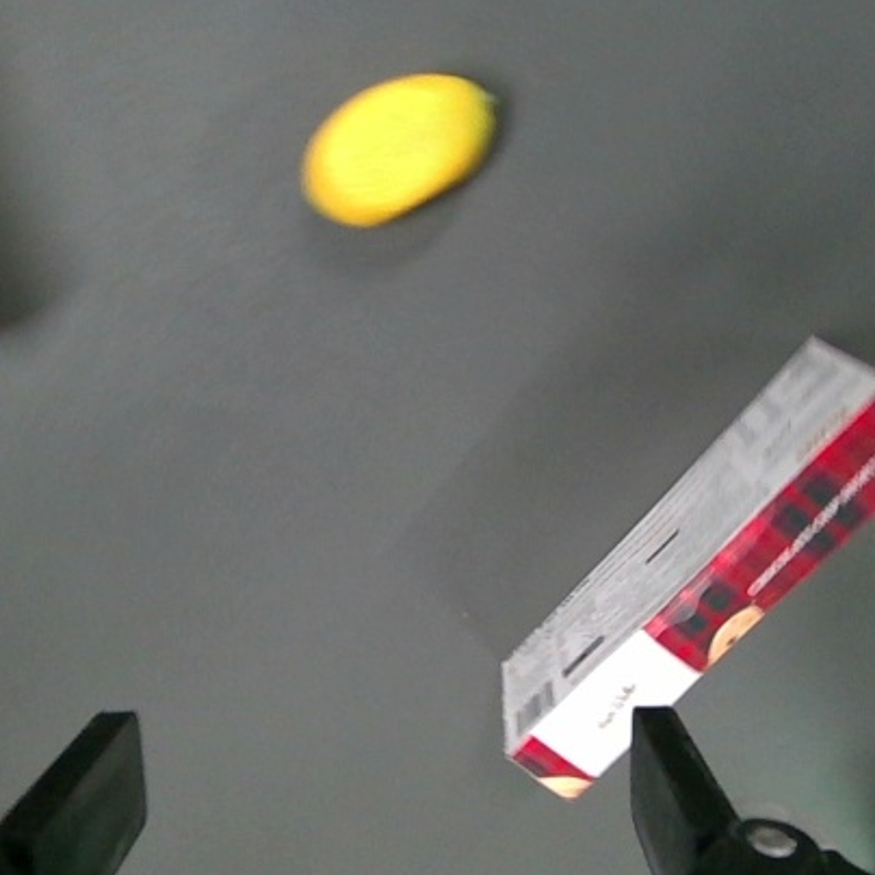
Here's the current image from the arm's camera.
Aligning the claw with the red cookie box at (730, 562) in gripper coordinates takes 13 centimeters to the right and 3 centimeters down.
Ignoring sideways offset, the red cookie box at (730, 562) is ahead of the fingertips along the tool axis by 18 centimeters.
